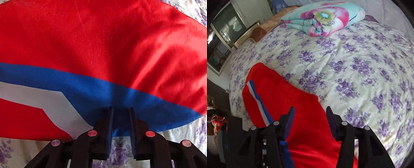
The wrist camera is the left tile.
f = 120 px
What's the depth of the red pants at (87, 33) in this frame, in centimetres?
11.3

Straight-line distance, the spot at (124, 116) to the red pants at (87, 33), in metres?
0.092

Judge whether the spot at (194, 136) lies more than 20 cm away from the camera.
No

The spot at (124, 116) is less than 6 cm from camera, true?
No

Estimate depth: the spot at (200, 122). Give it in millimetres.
123

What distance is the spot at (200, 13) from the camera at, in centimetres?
17.1

